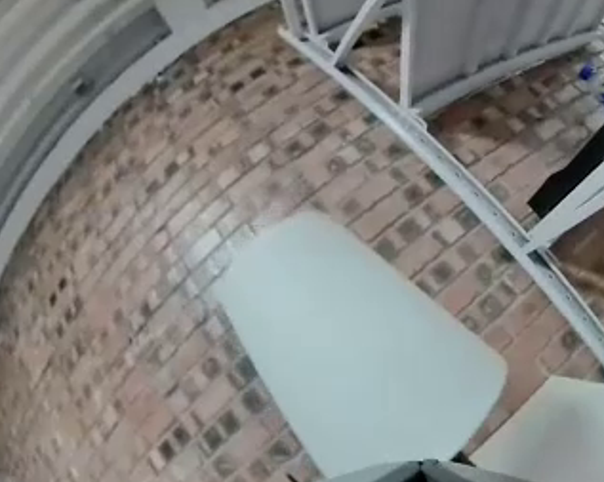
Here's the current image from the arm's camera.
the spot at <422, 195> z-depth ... 74 centimetres
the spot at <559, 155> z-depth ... 67 centimetres
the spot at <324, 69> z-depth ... 95 centimetres
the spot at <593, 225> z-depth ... 56 centimetres
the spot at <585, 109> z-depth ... 70 centimetres
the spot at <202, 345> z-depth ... 80 centimetres
